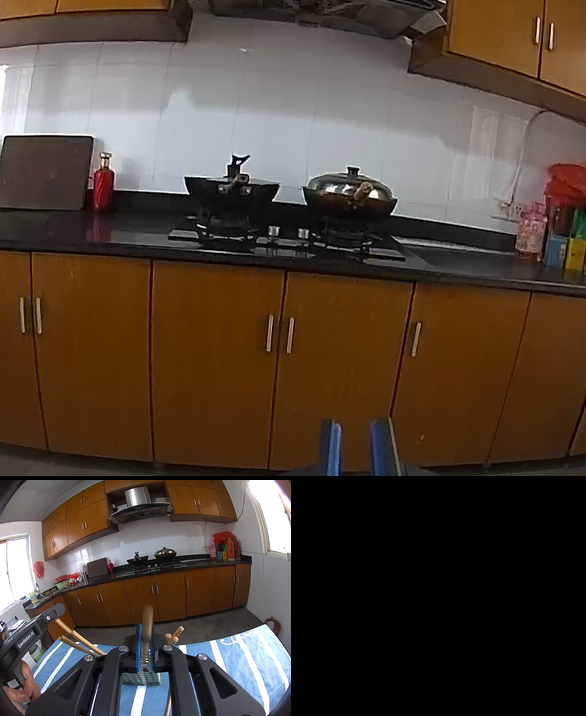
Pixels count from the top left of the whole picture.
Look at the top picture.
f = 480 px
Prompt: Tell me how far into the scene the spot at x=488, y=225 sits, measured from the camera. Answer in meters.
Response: 1.983m

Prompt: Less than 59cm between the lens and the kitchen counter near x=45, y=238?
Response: No

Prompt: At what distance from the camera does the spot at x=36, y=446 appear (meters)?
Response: 1.350m

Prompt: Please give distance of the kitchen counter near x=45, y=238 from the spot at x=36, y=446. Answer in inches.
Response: 27.4in

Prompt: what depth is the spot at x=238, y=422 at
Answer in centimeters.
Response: 140.1cm

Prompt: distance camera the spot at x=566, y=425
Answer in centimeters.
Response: 151.7cm

